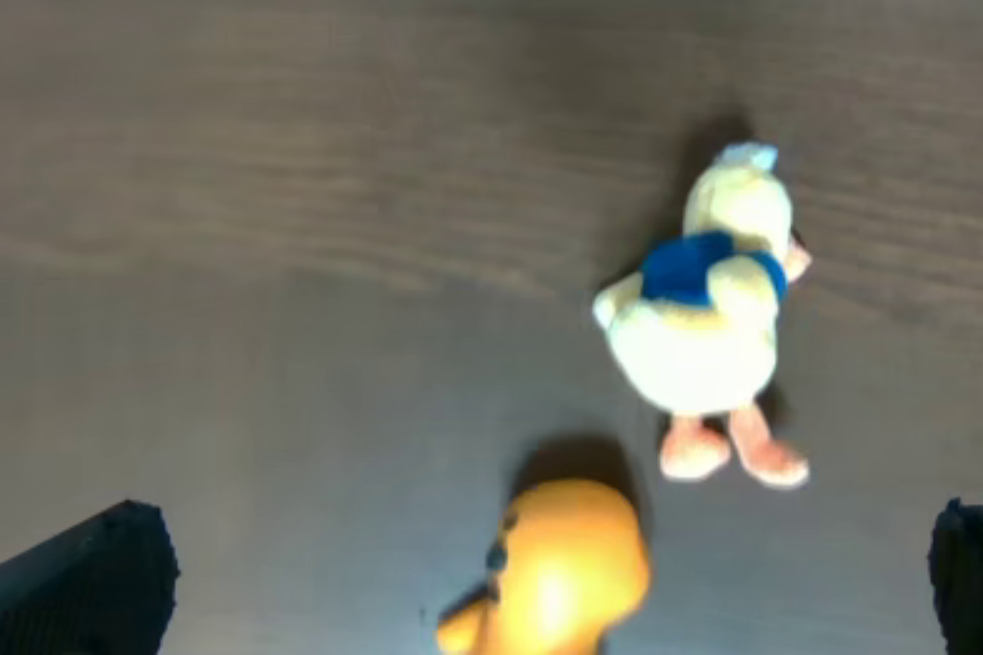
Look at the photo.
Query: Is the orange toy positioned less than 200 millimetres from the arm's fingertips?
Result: no
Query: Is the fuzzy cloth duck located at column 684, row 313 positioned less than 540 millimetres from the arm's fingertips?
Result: yes
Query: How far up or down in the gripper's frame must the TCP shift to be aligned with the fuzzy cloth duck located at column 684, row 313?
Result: down by 96 millimetres
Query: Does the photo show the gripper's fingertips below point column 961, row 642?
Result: no
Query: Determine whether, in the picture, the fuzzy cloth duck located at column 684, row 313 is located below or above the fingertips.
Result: above
